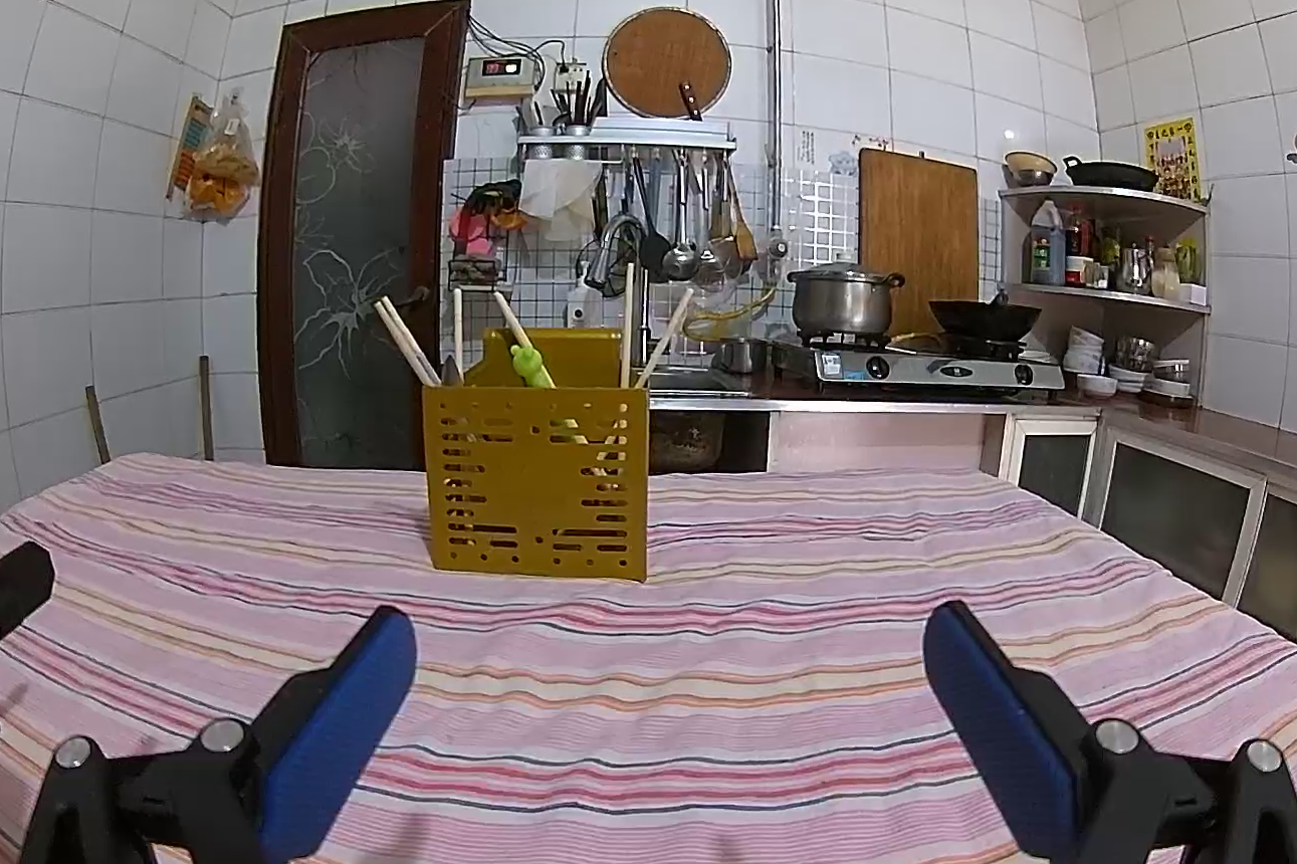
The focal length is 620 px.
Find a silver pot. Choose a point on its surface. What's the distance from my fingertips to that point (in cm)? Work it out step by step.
Where the fingertips would meet: pixel (671, 595), depth ≈ 12.9 cm
Silver pot: pixel (840, 297), depth ≈ 137.3 cm
Ahead = object depth − fingertip depth = 137.3 − 12.9 = 124.4 cm
Right of the fingertips ≈ 40.0 cm
Down from the fingertips ≈ -33.0 cm
Distance = √(ahead² + right² + down²) = √(124.4² + 40.0² + (-33.0)²) = 134.8 cm
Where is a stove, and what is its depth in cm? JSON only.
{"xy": [928, 366], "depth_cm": 131.5}
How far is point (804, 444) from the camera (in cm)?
127.4
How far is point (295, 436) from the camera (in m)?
1.73
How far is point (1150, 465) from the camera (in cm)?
115.1
